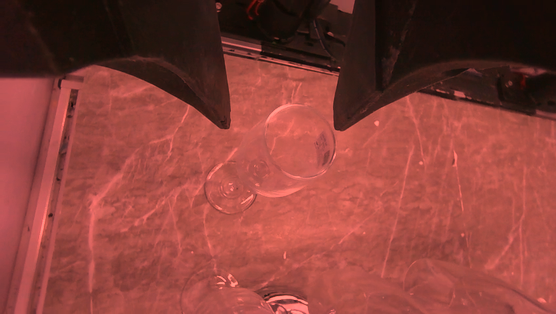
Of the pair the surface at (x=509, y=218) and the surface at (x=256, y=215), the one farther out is the surface at (x=509, y=218).
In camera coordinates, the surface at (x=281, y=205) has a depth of 39 centimetres.
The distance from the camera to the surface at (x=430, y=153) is 50 centimetres.
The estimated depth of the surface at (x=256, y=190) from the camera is 38 centimetres.
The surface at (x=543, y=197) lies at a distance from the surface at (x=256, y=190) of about 61 centimetres.
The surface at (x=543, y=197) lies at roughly 58 centimetres from the camera.
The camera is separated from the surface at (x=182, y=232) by 34 centimetres.
